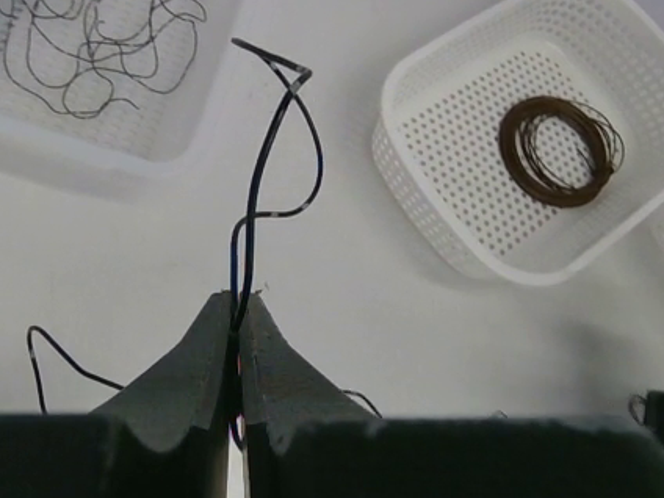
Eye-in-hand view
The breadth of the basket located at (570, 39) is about 244mm.
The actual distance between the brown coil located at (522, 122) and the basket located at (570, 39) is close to 130mm.
